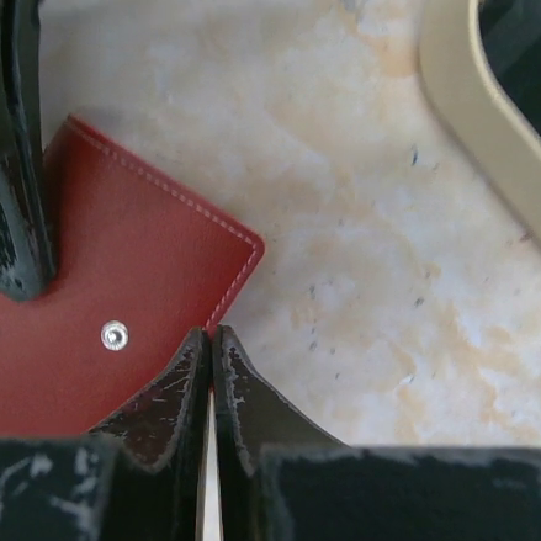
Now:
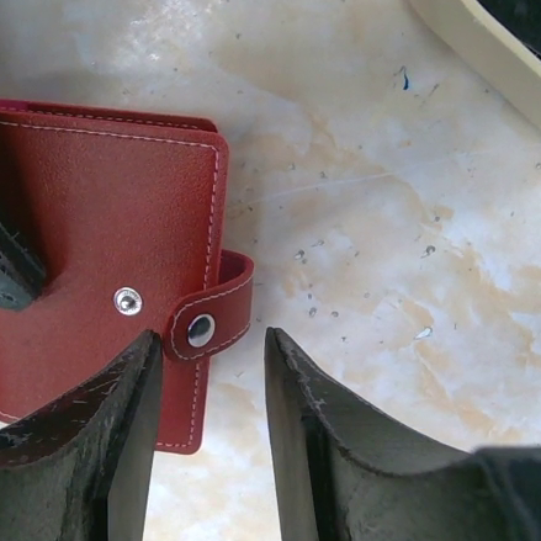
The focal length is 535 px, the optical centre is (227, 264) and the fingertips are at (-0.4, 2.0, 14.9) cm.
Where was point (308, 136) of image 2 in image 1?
[333, 187]
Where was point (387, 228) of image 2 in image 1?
[387, 277]
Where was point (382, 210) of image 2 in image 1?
[384, 260]
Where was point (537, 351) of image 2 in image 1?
[498, 408]
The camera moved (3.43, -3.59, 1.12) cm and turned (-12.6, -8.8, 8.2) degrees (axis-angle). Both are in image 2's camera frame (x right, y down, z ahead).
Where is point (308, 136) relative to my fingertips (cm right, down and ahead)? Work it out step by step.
Match in image 1: (333, 187)
Lens distortion: small
With the camera's turn undone = (333, 187) rotated by (12.6, 8.8, -8.2) degrees = (409, 32)
Shift in y = 32 - 136 = -104 px
Pixels from centre = 32 - 264 = -232 px
Depth = (focal length * move down - pixels from centre * move ahead) / shift = (535 * (-3.59) - (-232) * 1.12) / (-104) = (-1920.65 - (-259.84)) / (-104) = -1660.81 / (-104) = 16.0 cm
Right of the camera = (x - centre x) * depth / focal length = (308 - 227) * 16.0 / 535 = 2.4 cm
Down from the camera = (y - centre y) * depth / focal length = (136 - 264) * 16.0 / 535 = -3.8 cm
From the fingertips = (right, down, depth) - fingertips = (2.4, -3.8, 16.0) - (-0.4, 2.0, 14.9) = (2.8, -5.8, 1.1) cm
Would closing now pinch that exact spot? no
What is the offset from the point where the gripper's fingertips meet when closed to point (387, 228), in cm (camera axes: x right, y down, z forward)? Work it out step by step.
Match in image 1: (387, 277)
Lens distortion: small
With the camera's turn undone = (387, 277) rotated by (12.6, 8.8, -8.2) degrees = (478, 124)
Shift in y = 124 - 228 = -104 px
Pixels from centre = 124 - 264 = -140 px
Depth = (focal length * move down - pixels from centre * move ahead) / shift = (535 * (-3.59) - (-140) * 1.12) / (-104) = (-1920.65 - (-156.8)) / (-104) = -1763.85 / (-104) = 17.0 cm
Right of the camera = (x - centre x) * depth / focal length = (387 - 227) * 17.0 / 535 = 5.1 cm
Down from the camera = (y - centre y) * depth / focal length = (228 - 264) * 17.0 / 535 = -1.1 cm
From the fingertips = (right, down, depth) - fingertips = (5.1, -1.1, 17.0) - (-0.4, 2.0, 14.9) = (5.5, -3.1, 2.1) cm
Would closing now pinch that exact spot? no
